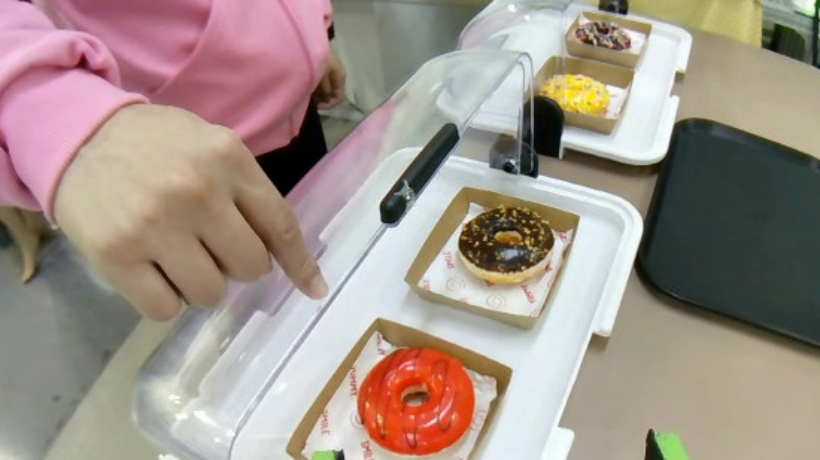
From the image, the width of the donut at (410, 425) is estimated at 90mm.
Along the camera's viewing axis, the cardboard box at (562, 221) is 556mm out.
